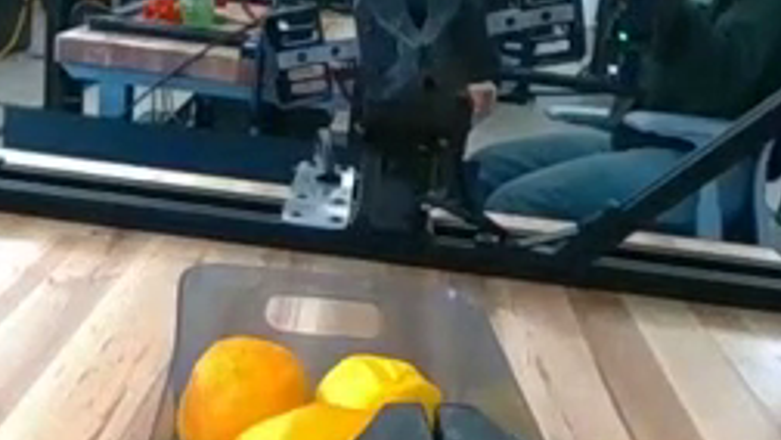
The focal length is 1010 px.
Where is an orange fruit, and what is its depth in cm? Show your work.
Location: (249, 385)
Endpoints: (180, 435), (287, 350)
Size in pixels = √((287 - 180)² + (435 - 350)²) = 137 px
Real size ≈ 6.0 cm
Distance from the camera = focal length · real size / size in pixels = 1010 · 6.0 / 137 = 44.2 cm
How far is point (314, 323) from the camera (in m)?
0.604
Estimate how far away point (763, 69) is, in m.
2.042
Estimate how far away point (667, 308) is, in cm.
74.3
